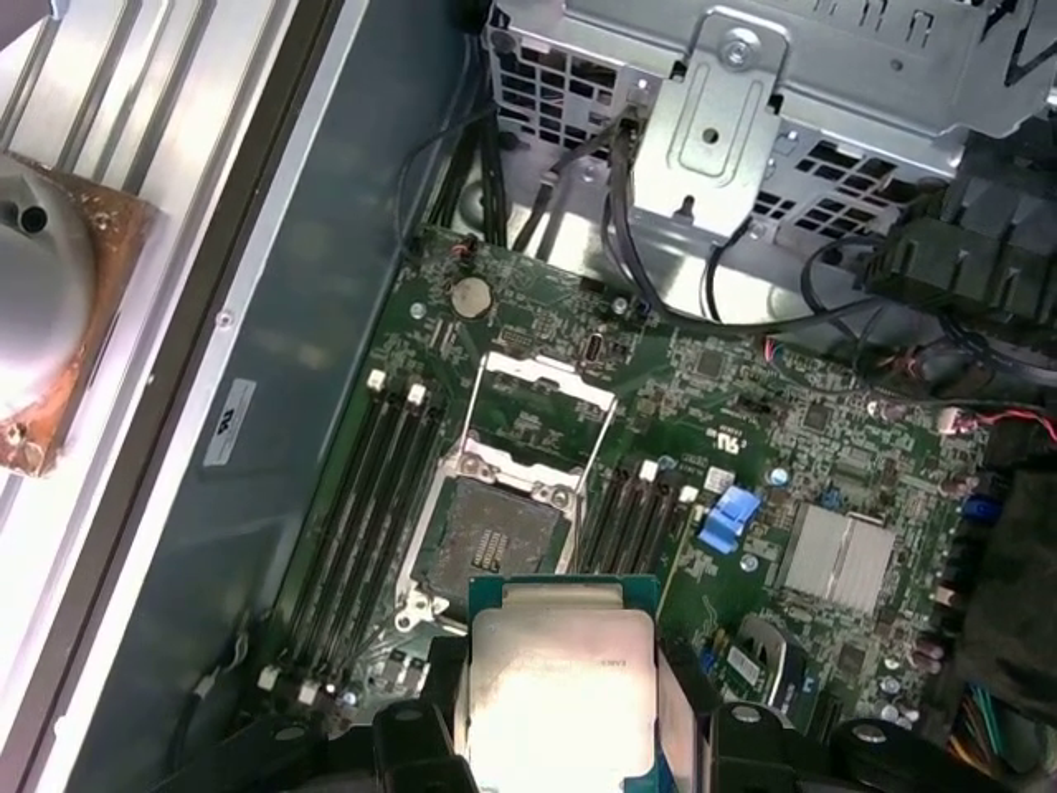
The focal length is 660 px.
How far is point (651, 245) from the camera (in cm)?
34.7
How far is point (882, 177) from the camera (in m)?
0.27
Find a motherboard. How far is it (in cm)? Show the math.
Position in the image: (534, 428)
Opposite edges: (331, 451), (939, 661)
Apparent size = √((939 - 331)² + (661 - 451)²) = 643 px
Real size ≈ 30.8 cm
Depth = focal length · real size / apparent size = 660 · 30.8 / 643 = 31.6 cm
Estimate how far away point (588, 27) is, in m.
0.26
